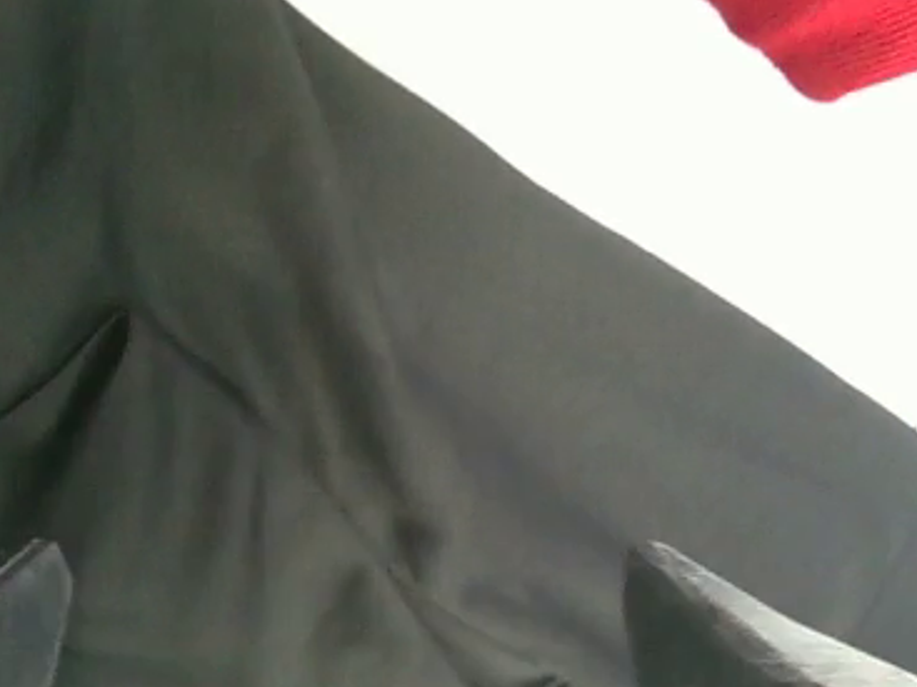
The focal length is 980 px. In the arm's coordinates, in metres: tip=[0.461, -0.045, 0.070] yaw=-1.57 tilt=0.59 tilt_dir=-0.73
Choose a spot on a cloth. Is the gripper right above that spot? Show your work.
Cloth: pixel (341, 410)
Where the gripper would land: (236, 419)
Offset right in the picture ≈ 0.023 m
Offset up in the picture ≈ -0.002 m
Picture right, in the arm's axes = (cos(yaw), sin(yaw)) = (cos(-1.57), sin(-1.57)) = (0.001, -1.000)
Picture up, in the arm's axes = (-sin(yaw), cos(yaw)) = (1.000, 0.001)
Move = offset right · picture right + offset up · picture up = 0.023 · (0.001, -1.000) + (-0.002) · (1.000, 0.001) = (-0.002, -0.023) m
New position = tip + move = (0.461, -0.045) + (-0.002, -0.023) = (0.459, -0.068) m
Distance to move = √((-0.002)² + (-0.023)²) = 0.023 m
Lined up (within 0.02 m)? 0.023 ≥ 0.02, so no
